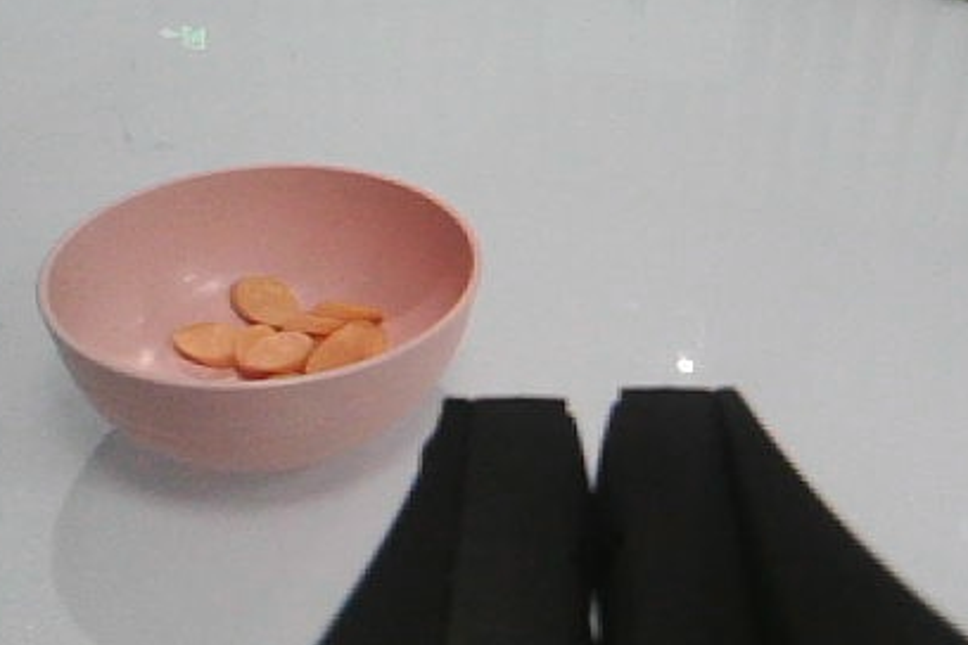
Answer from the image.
the pink bowl at pixel x=153, y=262 z distance from camera:
15.6 inches
the pink bowl at pixel x=153, y=262 width, estimated:
4.6 inches
